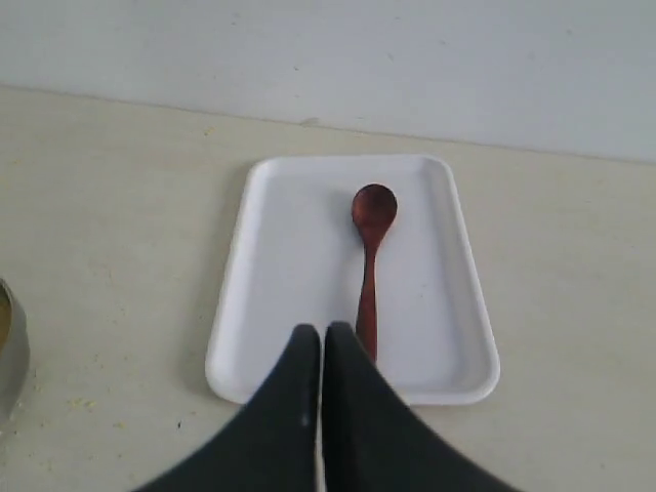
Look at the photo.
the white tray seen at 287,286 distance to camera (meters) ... 0.409
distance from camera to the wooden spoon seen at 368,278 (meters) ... 0.403
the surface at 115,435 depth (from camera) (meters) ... 0.329
